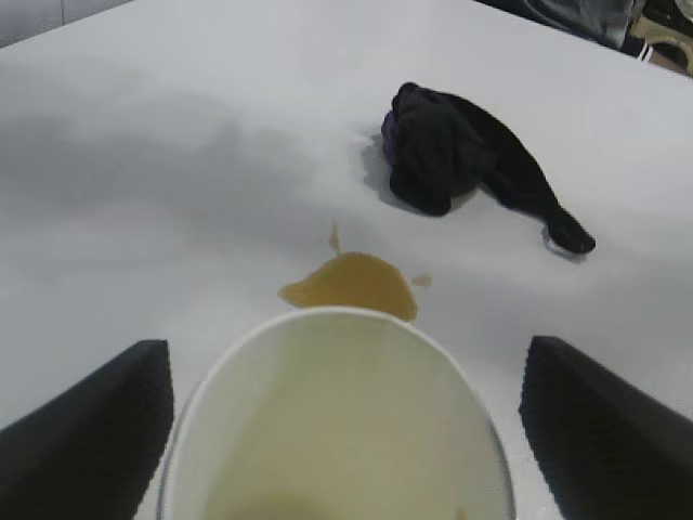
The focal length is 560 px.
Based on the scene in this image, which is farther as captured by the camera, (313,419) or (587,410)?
(313,419)

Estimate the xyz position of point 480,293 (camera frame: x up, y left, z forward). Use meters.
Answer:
(-0.023, -0.059, 0.262)

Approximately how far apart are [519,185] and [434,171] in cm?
5.7

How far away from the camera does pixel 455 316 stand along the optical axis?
246 mm

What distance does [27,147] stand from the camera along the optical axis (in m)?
0.260

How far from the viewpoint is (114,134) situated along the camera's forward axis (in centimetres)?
28.3

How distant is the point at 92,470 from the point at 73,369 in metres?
0.108

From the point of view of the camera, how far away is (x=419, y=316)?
241 mm

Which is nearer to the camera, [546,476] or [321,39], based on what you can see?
[546,476]

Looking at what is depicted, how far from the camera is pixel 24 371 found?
0.591 feet

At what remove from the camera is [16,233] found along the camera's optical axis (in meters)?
0.221

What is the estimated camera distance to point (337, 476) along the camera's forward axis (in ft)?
0.486

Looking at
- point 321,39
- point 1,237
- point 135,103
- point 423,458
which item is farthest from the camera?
point 321,39

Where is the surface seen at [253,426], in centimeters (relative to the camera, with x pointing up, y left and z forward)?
(-4.3, 2.4, 13.3)

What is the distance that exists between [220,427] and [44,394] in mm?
88

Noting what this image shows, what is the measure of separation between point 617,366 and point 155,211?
216mm

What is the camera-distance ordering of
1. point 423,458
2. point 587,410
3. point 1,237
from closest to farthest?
point 587,410 → point 423,458 → point 1,237

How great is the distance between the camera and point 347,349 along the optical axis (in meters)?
0.131

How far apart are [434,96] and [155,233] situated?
0.166 metres

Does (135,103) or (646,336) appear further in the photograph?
(135,103)

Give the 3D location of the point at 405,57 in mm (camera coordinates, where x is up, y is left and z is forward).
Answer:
(148, -42, 447)

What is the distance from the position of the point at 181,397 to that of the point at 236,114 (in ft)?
0.619

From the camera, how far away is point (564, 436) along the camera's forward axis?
104 mm
